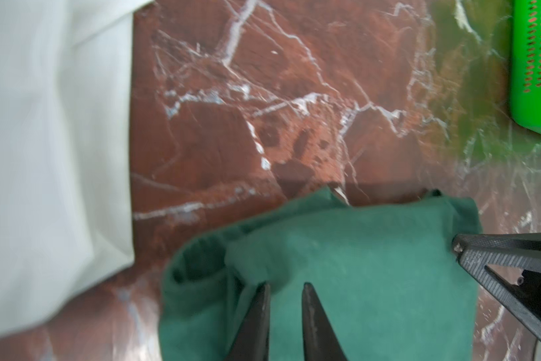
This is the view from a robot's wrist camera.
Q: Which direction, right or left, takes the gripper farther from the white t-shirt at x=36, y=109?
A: right
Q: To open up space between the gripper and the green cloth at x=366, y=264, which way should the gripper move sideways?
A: left
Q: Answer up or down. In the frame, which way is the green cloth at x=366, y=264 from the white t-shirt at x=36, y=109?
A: down
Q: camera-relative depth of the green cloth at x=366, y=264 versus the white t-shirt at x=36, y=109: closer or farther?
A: farther
